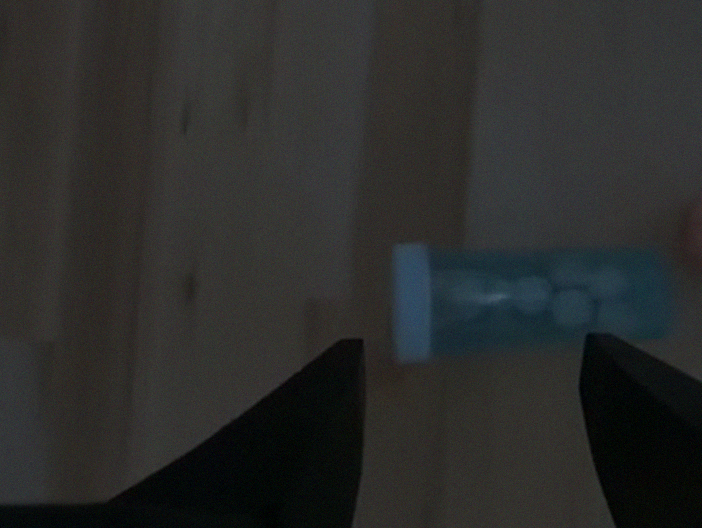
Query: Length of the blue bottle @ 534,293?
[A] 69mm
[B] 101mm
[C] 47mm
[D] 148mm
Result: A
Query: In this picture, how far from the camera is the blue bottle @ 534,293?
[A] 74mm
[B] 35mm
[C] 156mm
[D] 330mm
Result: C
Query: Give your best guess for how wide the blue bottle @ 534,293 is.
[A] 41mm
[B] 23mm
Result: B
